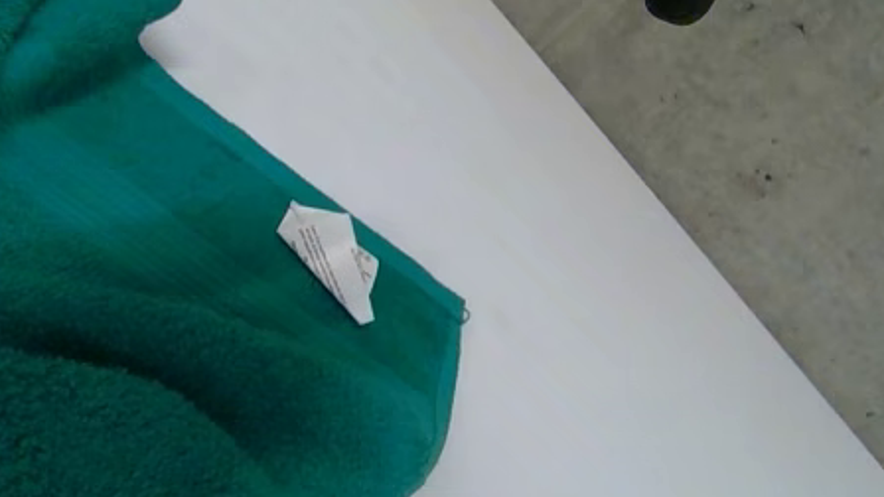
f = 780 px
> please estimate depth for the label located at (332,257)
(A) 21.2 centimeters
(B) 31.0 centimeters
(B) 31.0 centimeters
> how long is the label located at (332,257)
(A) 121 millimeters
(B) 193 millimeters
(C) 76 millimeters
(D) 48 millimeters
(D) 48 millimeters
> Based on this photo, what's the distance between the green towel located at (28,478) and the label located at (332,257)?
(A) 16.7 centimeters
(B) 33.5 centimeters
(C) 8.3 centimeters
(A) 16.7 centimeters
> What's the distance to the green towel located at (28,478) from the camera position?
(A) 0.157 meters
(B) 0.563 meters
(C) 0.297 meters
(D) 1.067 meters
(A) 0.157 meters
